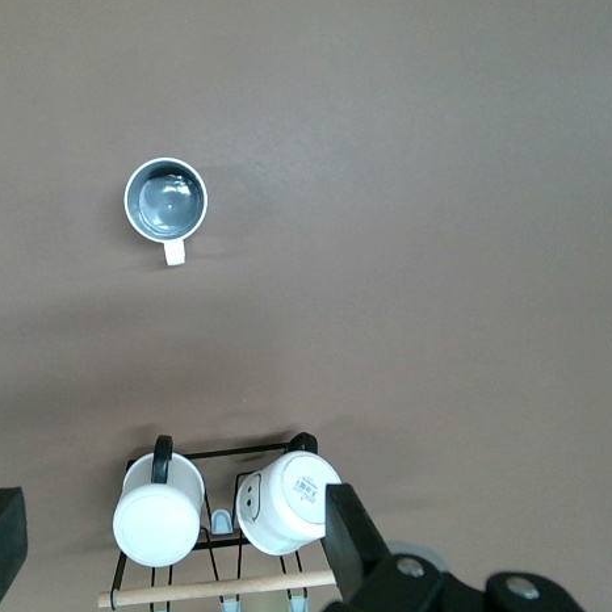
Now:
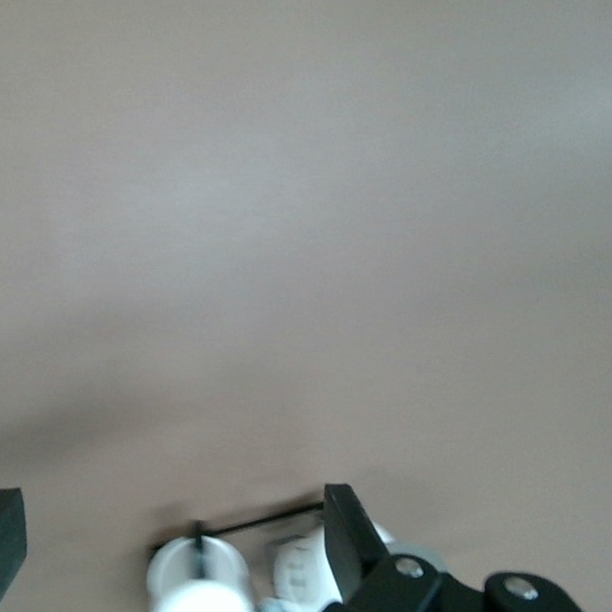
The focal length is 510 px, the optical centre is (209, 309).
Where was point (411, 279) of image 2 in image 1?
[400, 241]
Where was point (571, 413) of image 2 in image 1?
[549, 391]
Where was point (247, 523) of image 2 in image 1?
[219, 452]
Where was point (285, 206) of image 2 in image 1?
[283, 160]
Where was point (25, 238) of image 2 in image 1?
[41, 168]
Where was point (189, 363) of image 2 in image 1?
[179, 298]
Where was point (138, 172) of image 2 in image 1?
[147, 115]
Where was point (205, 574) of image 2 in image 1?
[164, 480]
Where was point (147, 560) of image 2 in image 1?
[124, 471]
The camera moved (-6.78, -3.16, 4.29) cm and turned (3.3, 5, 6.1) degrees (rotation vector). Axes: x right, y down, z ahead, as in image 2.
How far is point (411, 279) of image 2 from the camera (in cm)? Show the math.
In image 1: (400, 241)
Lens distortion: small
Corrected for the turn = (400, 241) rotated by (-3.3, -5, -6.1) degrees = (343, 255)
Shift in x = 343 − 411 = -68 px
Pixels from centre = 343 − 209 = 134 px
Depth = (focal length × move right − pixels from centre × move ahead) ÷ shift = (510 × (-6.78) − 134 × 4.29) ÷ (-68) = (-3457.8 − 574.86) ÷ (-68) = -4032.66 ÷ (-68) = 59.3 cm
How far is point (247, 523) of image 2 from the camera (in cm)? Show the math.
In image 1: (219, 452)
Lens distortion: small
Corrected for the turn = (219, 452) rotated by (-3.3, -5, -6.1) degrees = (191, 485)
Shift in x = 191 − 247 = -56 px
Pixels from centre = 191 − 209 = -18 px
Depth = (focal length × move right − pixels from centre × move ahead) ÷ shift = (510 × (-6.78) − (-18) × 4.29) ÷ (-56) = (-3457.8 − (-77.22)) ÷ (-56) = -3380.58 ÷ (-56) = 60.4 cm
